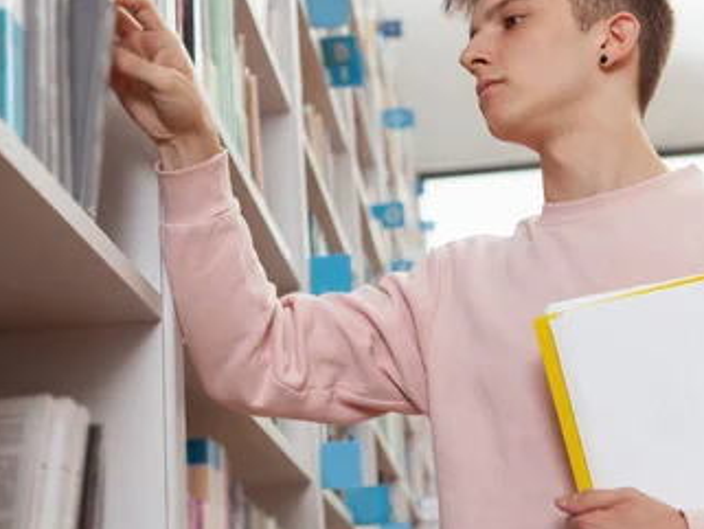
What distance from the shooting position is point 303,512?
233 centimetres

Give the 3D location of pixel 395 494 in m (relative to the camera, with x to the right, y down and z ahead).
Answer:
(0.13, 0.71, 4.16)

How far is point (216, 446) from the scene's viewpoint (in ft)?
5.93

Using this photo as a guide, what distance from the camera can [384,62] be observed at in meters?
5.32

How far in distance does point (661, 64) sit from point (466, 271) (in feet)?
1.51

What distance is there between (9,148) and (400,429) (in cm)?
365

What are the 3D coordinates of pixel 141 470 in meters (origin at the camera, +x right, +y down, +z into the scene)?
(-0.20, 0.20, 1.32)

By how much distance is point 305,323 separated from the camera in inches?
58.3

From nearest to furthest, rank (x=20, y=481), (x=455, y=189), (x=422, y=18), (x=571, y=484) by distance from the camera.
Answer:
1. (x=20, y=481)
2. (x=571, y=484)
3. (x=422, y=18)
4. (x=455, y=189)

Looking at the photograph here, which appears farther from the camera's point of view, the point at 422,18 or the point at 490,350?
the point at 422,18

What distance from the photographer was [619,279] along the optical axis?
1384 mm

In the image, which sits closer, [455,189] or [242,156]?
[242,156]

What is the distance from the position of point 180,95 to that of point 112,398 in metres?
0.31

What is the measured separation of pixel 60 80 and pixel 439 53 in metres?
5.12

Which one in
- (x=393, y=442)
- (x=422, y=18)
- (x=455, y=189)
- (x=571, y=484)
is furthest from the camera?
(x=455, y=189)

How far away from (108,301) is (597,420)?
478mm

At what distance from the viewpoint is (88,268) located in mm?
1197

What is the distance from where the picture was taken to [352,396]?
149 centimetres

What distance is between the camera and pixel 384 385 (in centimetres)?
151

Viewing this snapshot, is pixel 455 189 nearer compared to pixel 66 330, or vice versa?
pixel 66 330

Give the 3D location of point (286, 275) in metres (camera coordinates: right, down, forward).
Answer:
(-0.11, 0.02, 2.26)

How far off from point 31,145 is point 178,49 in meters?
0.27

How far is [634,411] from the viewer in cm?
128
